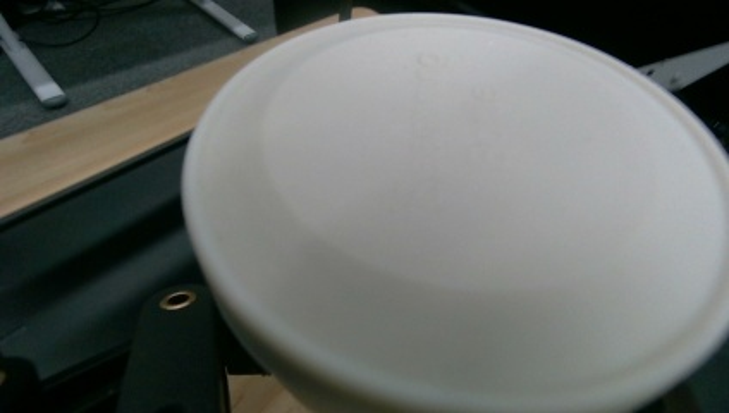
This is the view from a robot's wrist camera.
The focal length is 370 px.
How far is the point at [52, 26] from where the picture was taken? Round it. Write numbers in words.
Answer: One hundred fifty-five centimetres
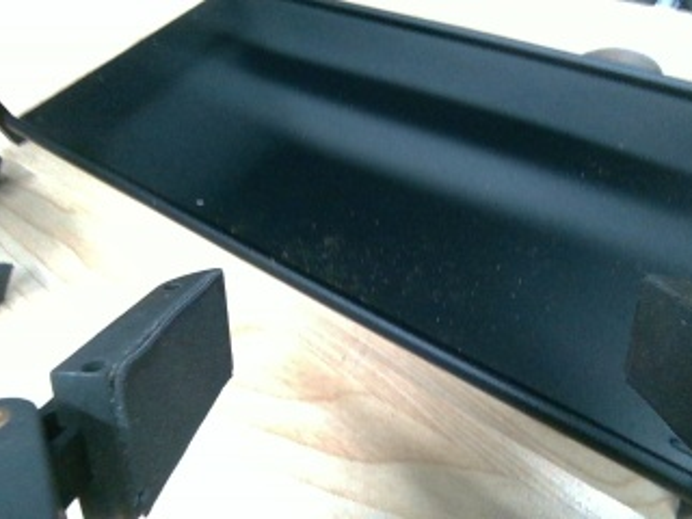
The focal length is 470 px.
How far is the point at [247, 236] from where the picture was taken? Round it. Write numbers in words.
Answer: Twenty-one centimetres
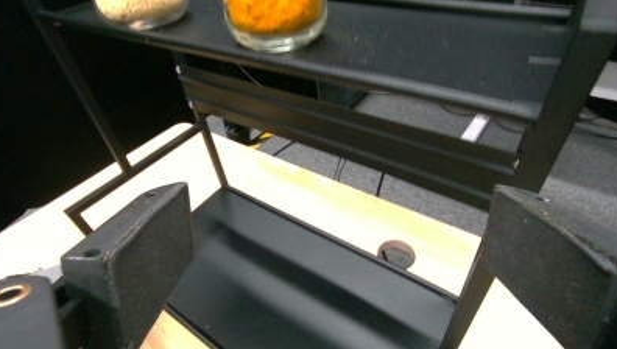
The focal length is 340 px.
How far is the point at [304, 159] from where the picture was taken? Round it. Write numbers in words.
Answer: One hundred sixty-seven centimetres
